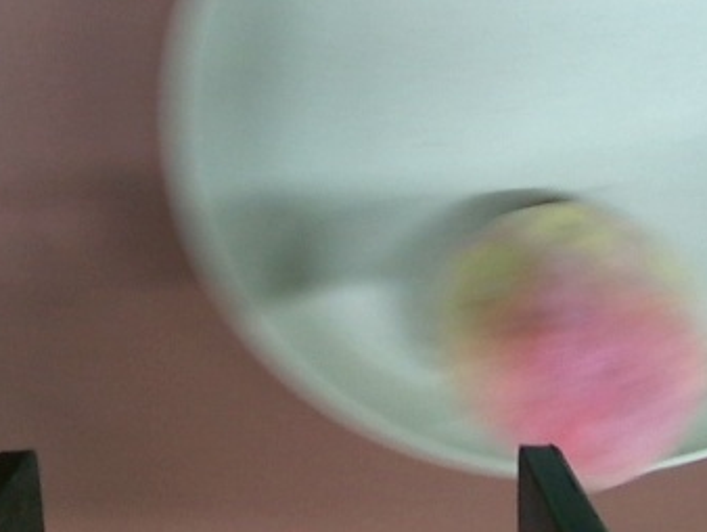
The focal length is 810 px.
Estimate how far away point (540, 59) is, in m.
0.237
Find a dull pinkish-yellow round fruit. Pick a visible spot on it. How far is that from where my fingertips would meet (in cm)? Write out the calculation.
Where the fingertips would meet: pixel (280, 463), depth ≈ 16.4 cm
Dull pinkish-yellow round fruit: pixel (576, 344), depth ≈ 21.8 cm
Ahead = object depth − fingertip depth = 21.8 − 16.4 = 5.4 cm
Right of the fingertips ≈ 7.6 cm
Down from the fingertips ≈ -1.2 cm
Total distance = √(ahead² + right² + down²) = √(5.4² + 7.6² + (-1.2)²) = 9.4 cm
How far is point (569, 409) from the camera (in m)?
0.220
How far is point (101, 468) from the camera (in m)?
0.319
